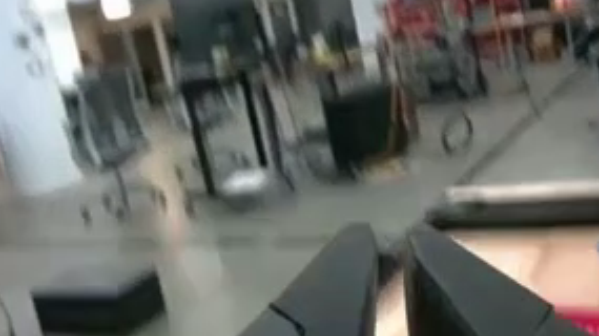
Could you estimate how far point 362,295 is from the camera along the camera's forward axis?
8.0 centimetres

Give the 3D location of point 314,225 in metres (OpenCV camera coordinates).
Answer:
(0.077, 0.281, 3.382)

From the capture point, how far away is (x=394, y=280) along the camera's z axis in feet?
2.40

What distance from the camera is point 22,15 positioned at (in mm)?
4952

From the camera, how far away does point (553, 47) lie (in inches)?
182.85

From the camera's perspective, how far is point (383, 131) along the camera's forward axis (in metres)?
3.98

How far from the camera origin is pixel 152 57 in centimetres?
507.6

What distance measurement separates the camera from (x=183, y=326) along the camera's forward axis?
2.64m

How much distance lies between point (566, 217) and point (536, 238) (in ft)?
0.16

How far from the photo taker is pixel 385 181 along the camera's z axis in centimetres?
379.2

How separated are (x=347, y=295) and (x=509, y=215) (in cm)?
78.2

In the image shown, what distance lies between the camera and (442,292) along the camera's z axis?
0.08m

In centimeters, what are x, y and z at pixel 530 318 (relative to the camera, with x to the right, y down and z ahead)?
(2.5, 1.6, 7.2)

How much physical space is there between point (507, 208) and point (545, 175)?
8.411 feet

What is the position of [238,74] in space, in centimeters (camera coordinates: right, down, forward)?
(-35.5, -55.4, 400.9)
